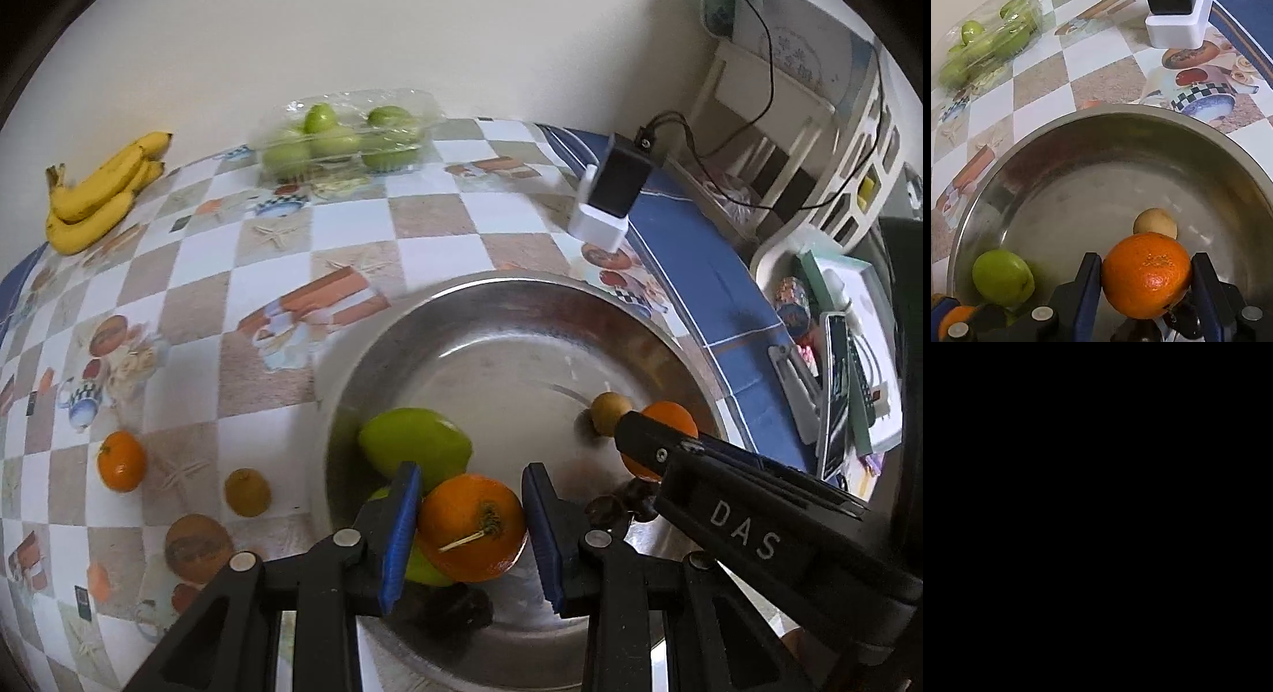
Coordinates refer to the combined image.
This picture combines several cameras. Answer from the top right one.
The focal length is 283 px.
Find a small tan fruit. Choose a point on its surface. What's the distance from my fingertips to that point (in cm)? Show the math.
Where the fingertips would meet: at (1145, 265), depth: about 12.9 cm
Small tan fruit: at (1155, 223), depth: about 15.7 cm
Forward = object depth - fingertip depth = 15.7 - 12.9 = 2.8 cm
Right of the fingertips: about 0.6 cm
Down from the fingertips: about -1.7 cm
Distance = sqrt(forward^2 + right^2 + down^2) = sqrt(2.8^2 + 0.6^2 + (-1.7)^2) = 3.3 cm
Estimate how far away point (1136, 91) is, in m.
0.226
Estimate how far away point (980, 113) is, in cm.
27.7
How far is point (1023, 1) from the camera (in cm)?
31.2
